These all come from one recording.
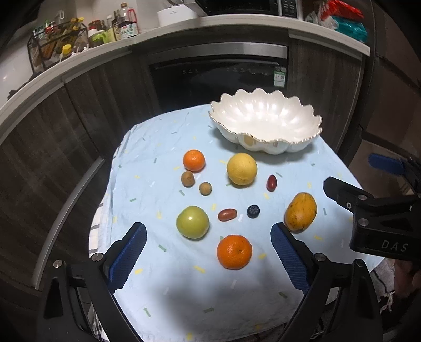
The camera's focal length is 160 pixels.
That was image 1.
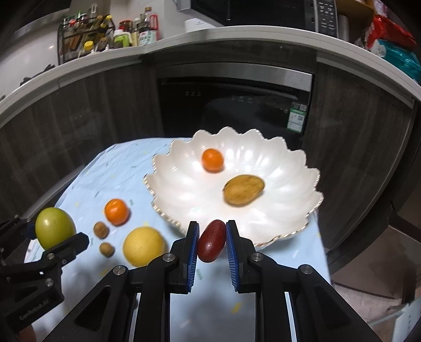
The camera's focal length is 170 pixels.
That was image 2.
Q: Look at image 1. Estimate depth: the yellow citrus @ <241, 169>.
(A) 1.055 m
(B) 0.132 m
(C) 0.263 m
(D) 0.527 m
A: (C)
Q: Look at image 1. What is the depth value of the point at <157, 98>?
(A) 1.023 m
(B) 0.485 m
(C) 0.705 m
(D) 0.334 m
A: (C)
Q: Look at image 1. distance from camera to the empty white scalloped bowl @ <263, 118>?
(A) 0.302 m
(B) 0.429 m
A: (B)
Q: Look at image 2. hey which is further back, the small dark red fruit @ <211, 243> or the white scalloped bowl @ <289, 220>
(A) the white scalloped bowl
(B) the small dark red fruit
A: (A)
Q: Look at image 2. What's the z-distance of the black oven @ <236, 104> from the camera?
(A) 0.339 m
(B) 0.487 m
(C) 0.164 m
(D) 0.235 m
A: (B)
